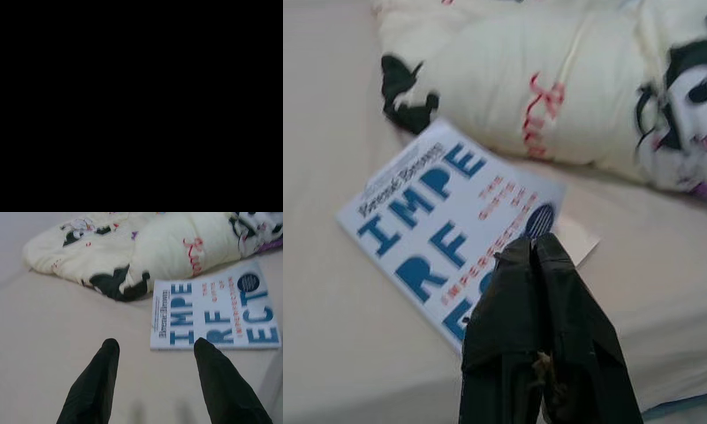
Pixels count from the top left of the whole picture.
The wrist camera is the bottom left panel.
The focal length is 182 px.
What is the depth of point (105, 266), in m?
0.45
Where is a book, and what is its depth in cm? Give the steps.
Pixel: (214, 316)
Edges: (152, 303), (271, 303)
Size in pixels = 271 - 152 = 119 px
Actual size ~ 19.5 cm
Distance = focal length * actual size / size in pixels = 182 * 19.5 / 119 = 29.8 cm
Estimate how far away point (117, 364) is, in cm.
9.7
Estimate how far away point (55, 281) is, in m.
0.58
